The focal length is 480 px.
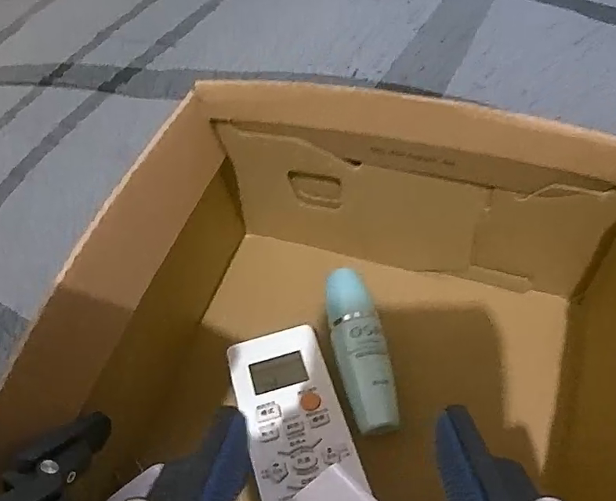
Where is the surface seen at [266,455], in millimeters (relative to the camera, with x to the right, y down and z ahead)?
(-20, 92, 203)

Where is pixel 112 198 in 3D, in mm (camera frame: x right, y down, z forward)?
(-81, -22, 189)

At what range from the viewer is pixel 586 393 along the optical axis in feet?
0.628

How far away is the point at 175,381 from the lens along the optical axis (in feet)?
0.829

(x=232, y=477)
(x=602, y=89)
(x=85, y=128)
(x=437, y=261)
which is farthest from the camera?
(x=85, y=128)

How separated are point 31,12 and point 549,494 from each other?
3.167ft

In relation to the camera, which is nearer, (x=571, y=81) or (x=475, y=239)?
(x=475, y=239)

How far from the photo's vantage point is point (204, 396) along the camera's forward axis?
24.6 centimetres

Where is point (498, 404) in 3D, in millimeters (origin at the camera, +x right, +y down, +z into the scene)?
(94, 76, 218)

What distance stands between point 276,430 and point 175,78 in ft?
1.225

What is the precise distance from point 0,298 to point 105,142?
168mm

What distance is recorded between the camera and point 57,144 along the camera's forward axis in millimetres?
418

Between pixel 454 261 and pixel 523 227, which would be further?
pixel 454 261

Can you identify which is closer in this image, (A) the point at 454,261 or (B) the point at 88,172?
(A) the point at 454,261

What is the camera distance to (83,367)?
0.177 metres

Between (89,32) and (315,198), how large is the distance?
1.687ft

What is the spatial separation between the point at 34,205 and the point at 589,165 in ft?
1.314

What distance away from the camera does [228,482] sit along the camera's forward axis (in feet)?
0.304

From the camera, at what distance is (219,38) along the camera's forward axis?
0.489 m

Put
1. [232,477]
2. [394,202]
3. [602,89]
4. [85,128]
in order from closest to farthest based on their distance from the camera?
[232,477], [394,202], [602,89], [85,128]

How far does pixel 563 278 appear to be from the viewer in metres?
0.234

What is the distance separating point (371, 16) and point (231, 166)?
12.36 inches

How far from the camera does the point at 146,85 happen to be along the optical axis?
454mm
